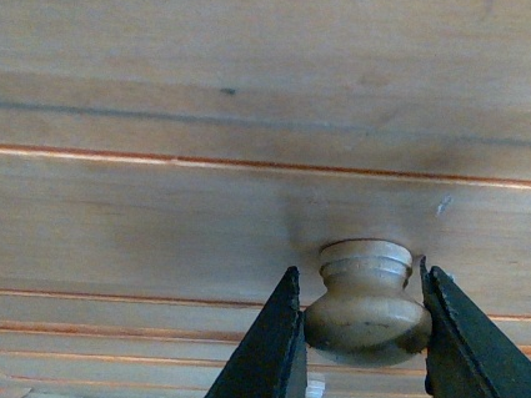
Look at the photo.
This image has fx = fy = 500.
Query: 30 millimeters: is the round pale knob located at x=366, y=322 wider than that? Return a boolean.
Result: false
